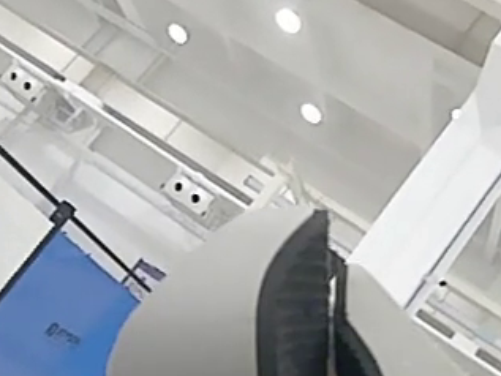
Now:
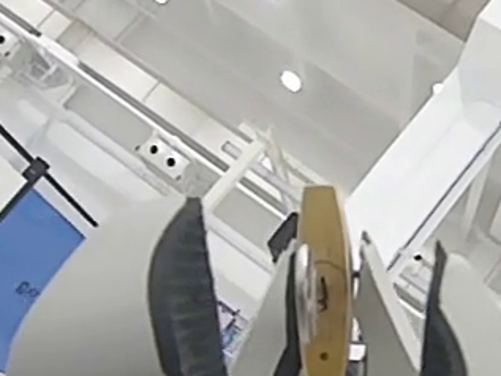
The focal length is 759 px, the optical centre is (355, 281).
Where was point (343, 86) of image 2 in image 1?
[363, 116]
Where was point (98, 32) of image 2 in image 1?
[121, 74]
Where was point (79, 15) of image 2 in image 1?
[102, 58]
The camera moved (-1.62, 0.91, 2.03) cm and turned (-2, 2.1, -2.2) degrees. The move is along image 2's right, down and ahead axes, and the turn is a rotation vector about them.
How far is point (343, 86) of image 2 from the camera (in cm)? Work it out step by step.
In image 1: (363, 116)
Lens distortion: small
Corrected for the turn = (363, 116) rotated by (2, -2.1, 2.2) degrees = (342, 88)
Shift in y = 88 - 86 = 2 px, too small to triangulate
Depth by eye ≈ 704.2 cm
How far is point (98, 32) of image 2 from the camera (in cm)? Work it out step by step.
In image 1: (121, 74)
Lens distortion: small
Corrected for the turn = (121, 74) rotated by (2, -2.1, 2.2) degrees = (96, 33)
Shift in x = 96 - 98 = -2 px, too small to triangulate
Depth by eye ≈ 740.3 cm
